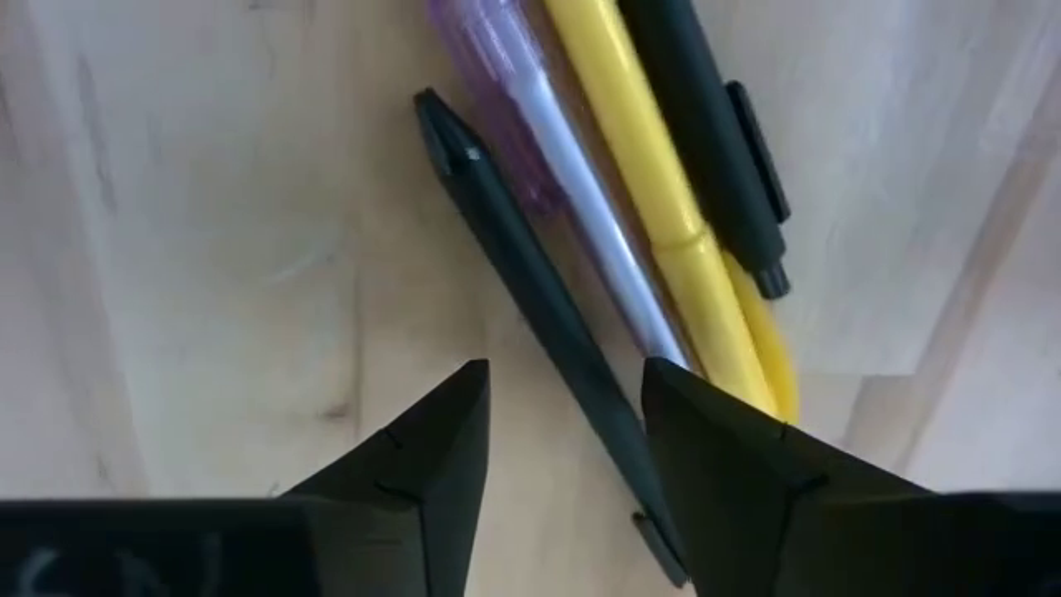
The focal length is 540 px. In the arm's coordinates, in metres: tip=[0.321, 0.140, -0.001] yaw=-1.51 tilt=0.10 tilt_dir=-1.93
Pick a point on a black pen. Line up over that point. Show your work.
Black pen: at (547, 339)
Spot straight below the gripper: (577, 382)
Error right in the image ≈ -0.006 m
Error up in the image ≈ 0.010 m
Image right, in the arm's axes = (cos(yaw), sin(yaw)) = (cos(-1.51), sin(-1.51)) = (0.061, -0.998)
Image up, in the arm's axes = (-sin(yaw), cos(yaw)) = (0.998, 0.061)
Move = error right × image right + error up × image up = -0.006 × (0.061, -0.998) + 0.010 × (0.998, 0.061) = (0.010, 0.007) m
Goal = tip + move = (0.321, 0.140) + (0.010, 0.007) = (0.331, 0.147) m
Distance to move = √(0.010² + 0.007²) = 0.012 m
Lined up to begin with (within 0.02 m)? 0.012 < 0.02, so yes
